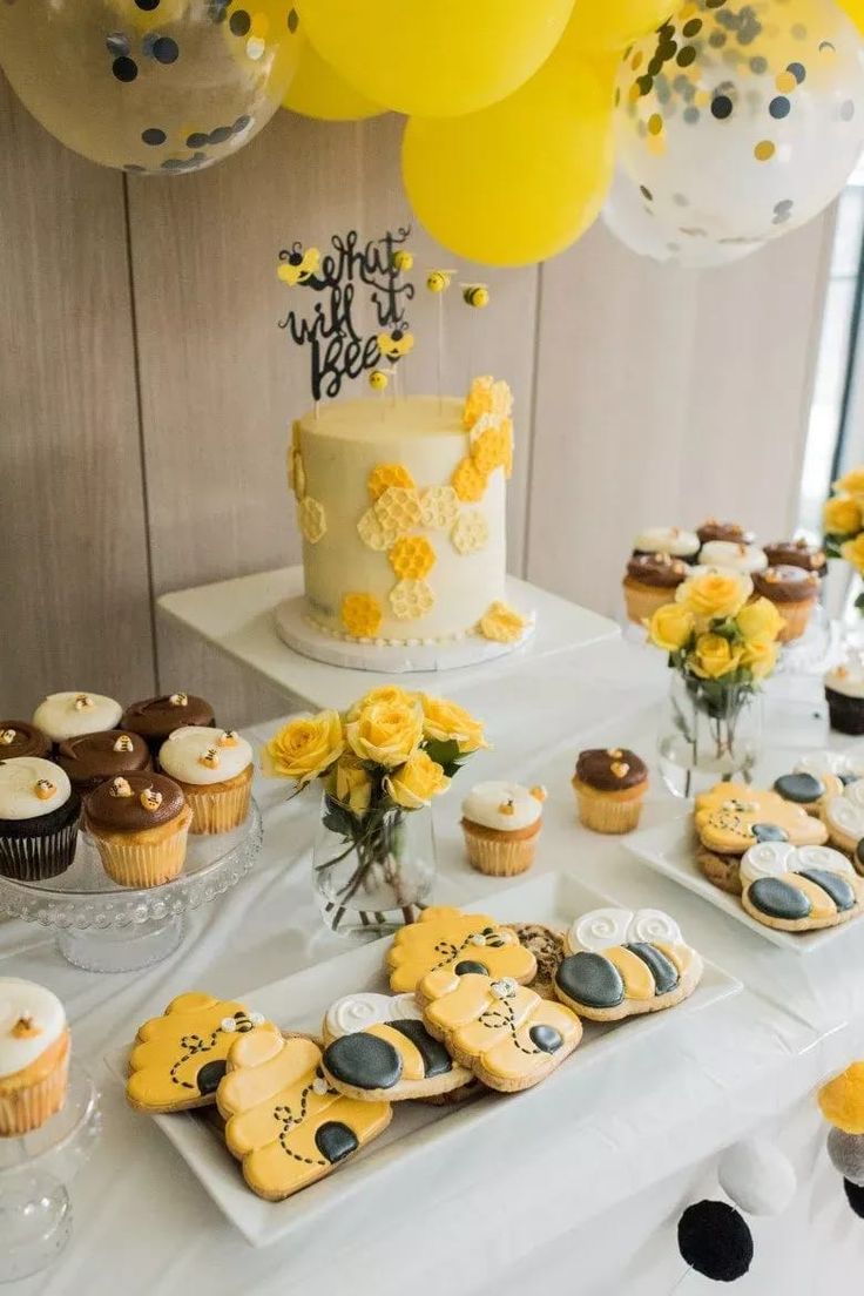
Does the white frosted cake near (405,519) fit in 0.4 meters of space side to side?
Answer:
yes
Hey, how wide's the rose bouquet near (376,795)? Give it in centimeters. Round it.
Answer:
About 13 centimeters, judging by the image.
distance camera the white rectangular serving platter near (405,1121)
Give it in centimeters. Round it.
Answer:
I'd estimate 131 centimeters.
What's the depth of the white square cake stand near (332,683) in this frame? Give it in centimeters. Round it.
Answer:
Looks like 161 centimeters.
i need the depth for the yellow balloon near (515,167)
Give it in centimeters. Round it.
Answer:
It's about 162 centimeters away.
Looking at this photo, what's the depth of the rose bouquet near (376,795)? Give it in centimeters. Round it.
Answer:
The rose bouquet near (376,795) sits about 144 centimeters away.
